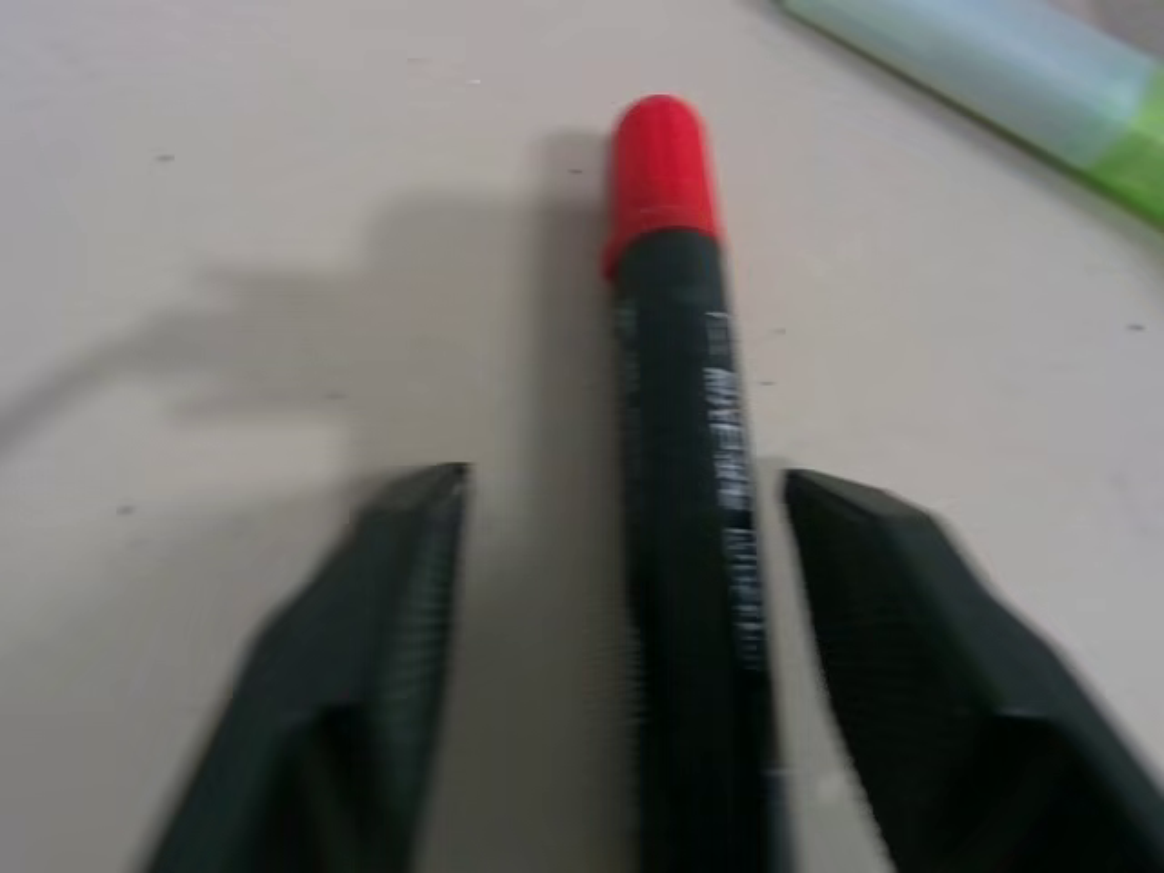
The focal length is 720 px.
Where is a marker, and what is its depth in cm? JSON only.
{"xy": [710, 773], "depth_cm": 7.9}
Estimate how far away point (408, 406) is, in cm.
10.9
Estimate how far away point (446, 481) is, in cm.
9.6
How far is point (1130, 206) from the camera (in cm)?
14.3
